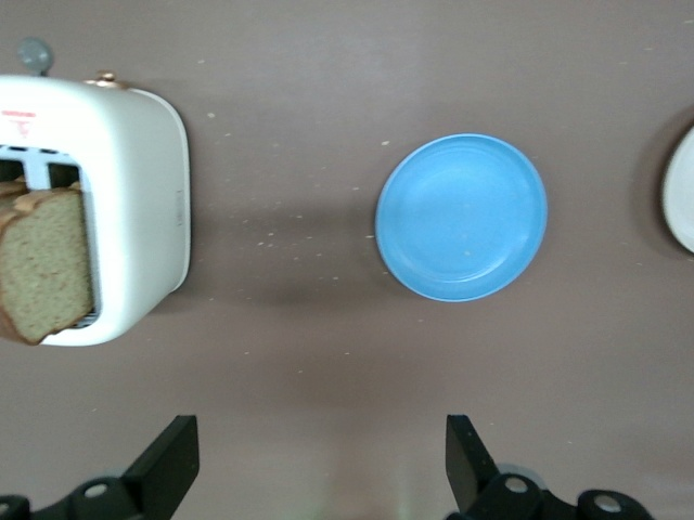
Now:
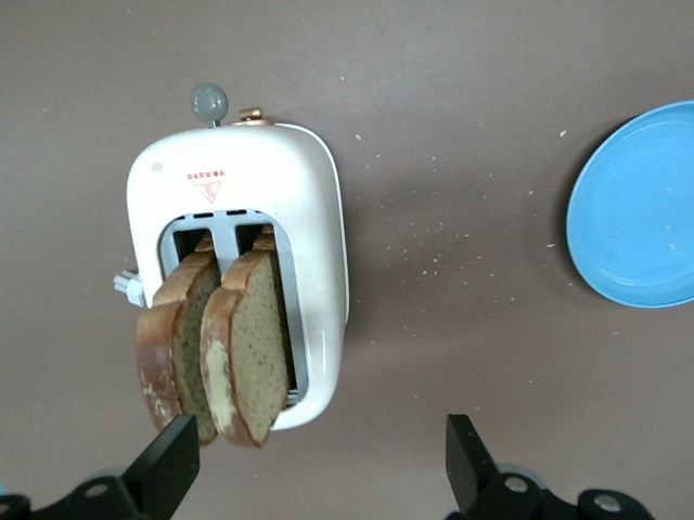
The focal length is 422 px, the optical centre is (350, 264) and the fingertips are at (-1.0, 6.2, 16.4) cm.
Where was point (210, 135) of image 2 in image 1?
[28, 82]
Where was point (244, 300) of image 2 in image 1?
[28, 219]
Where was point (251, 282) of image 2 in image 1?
[42, 207]
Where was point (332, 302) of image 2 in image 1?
[132, 243]
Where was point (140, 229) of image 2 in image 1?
out of view
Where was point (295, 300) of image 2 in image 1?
[94, 234]
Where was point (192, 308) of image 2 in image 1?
out of view
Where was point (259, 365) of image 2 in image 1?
[42, 278]
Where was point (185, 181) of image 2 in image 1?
[1, 116]
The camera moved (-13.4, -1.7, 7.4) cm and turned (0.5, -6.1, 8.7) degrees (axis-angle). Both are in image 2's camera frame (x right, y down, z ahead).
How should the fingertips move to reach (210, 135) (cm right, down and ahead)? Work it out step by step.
In image 1: (28, 82)
Lens distortion: small
Without the rotation = (28, 82) rotated by (-0.5, 6.1, -8.7) degrees = (74, 143)
Disparity in x = 74 - 210 = -136 px
Pixels from centre = 74 - 350 = -276 px
Depth = (focal length * move right - pixels from centre * move ahead) / disparity = (422 * (-13.4) - (-276) * 7.4) / (-136) = (-5654.8 - (-2042.4)) / (-136) = -3612.4 / (-136) = 26.6 cm
Right of the camera = (x - centre x) * depth / focal length = (210 - 350) * 26.6 / 422 = -8.8 cm
Down from the camera = (y - centre y) * depth / focal length = (135 - 264) * 26.6 / 422 = -8.1 cm
From the fingertips = (right, down, depth) - fingertips = (-8.8, -8.1, 26.6) - (-1.0, 6.2, 16.4) = (-7.8, -14.3, 10.2) cm
If I closed now, would that point be between the fingertips? no
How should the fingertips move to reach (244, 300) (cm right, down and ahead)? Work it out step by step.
In image 1: (28, 219)
Lens distortion: small
Without the rotation = (28, 219) rotated by (-0.5, 6.1, -8.7) degrees = (91, 268)
Disparity in x = 91 - 244 = -153 px
Pixels from centre = 91 - 350 = -259 px
Depth = (focal length * move right - pixels from centre * move ahead) / disparity = (422 * (-13.4) - (-259) * 7.4) / (-153) = (-5654.8 - (-1916.6)) / (-153) = -3738.2 / (-153) = 24.4 cm
Right of the camera = (x - centre x) * depth / focal length = (244 - 350) * 24.4 / 422 = -6.1 cm
Down from the camera = (y - centre y) * depth / focal length = (300 - 264) * 24.4 / 422 = 2.1 cm
From the fingertips = (right, down, depth) - fingertips = (-6.1, 2.1, 24.4) - (-1.0, 6.2, 16.4) = (-5.1, -4.1, 8.0) cm
If I closed now, would that point be between the fingertips? no
